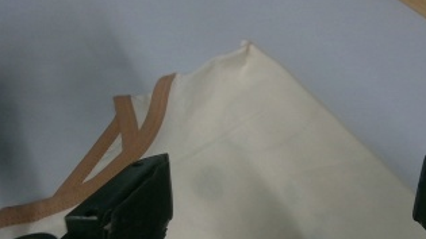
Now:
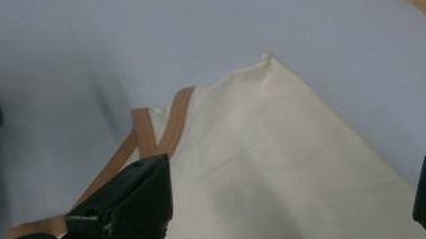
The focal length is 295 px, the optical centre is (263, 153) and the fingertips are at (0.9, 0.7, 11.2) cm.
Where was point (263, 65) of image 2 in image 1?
[243, 52]
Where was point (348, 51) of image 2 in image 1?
[327, 39]
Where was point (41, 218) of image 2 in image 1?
[25, 201]
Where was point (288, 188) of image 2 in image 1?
[267, 169]
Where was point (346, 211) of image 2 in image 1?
[323, 189]
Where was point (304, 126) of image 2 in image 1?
[283, 110]
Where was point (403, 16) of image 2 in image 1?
[382, 5]
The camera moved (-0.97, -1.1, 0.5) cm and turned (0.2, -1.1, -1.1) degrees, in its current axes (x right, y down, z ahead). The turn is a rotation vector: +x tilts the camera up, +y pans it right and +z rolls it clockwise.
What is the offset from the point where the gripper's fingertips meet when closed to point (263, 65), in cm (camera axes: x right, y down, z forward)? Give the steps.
Match in image 1: (243, 52)
Lens distortion: small
Corrected for the turn = (243, 52) rotated by (-0.2, 1.1, 1.1) degrees = (251, 53)
Shift in x = 251 - 263 = -12 px
Pixels from centre = 251 - 263 = -12 px
Depth = (focal length × move right - pixels from centre × move ahead) / shift = (295 × (-0.97) - (-12) × 0.5) / (-12) = (-286.15 - (-6)) / (-12) = -280.15 / (-12) = 23.3 cm
Right of the camera = (x - centre x) × depth / focal length = (263 - 263) × 23.3 / 295 = 0.0 cm
Down from the camera = (y - centre y) × depth / focal length = (65 - 153) × 23.3 / 295 = -7.0 cm
From the fingertips = (right, down, depth) - fingertips = (0.0, -7.0, 23.3) - (0.9, 0.7, 11.2) = (-0.9, -7.7, 12.1) cm
If I closed now, would that point be between the fingertips? no
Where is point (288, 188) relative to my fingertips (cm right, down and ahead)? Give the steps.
Match in image 1: (267, 169)
Lens distortion: small
Corrected for the turn = (267, 169) rotated by (-0.2, 1.1, 1.1) degrees = (272, 170)
Shift in y = 170 - 188 = -18 px
Pixels from centre = 170 - 153 = 17 px
Depth = (focal length × move down - pixels from centre × move ahead) / shift = (295 × (-1.1) - 17 × 0.5) / (-18) = (-324.5 - 8.5) / (-18) = -333 / (-18) = 18.5 cm
Right of the camera = (x - centre x) × depth / focal length = (288 - 263) × 18.5 / 295 = 1.6 cm
Down from the camera = (y - centre y) × depth / focal length = (188 - 153) × 18.5 / 295 = 2.2 cm
From the fingertips = (right, down, depth) - fingertips = (1.6, 2.2, 18.5) - (0.9, 0.7, 11.2) = (0.7, 1.5, 7.3) cm
If I closed now, would that point be between the fingertips? no
